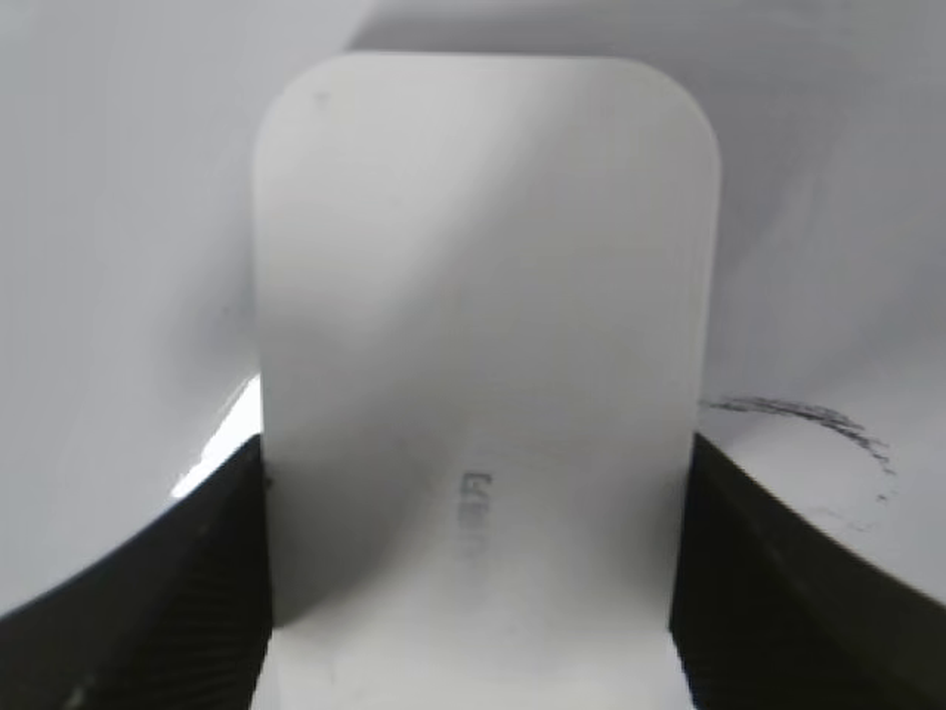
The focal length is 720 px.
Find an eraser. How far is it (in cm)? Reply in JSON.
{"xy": [482, 268], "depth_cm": 9.8}
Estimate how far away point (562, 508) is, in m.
0.104
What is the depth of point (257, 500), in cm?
10.0
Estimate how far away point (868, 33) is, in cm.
12.5
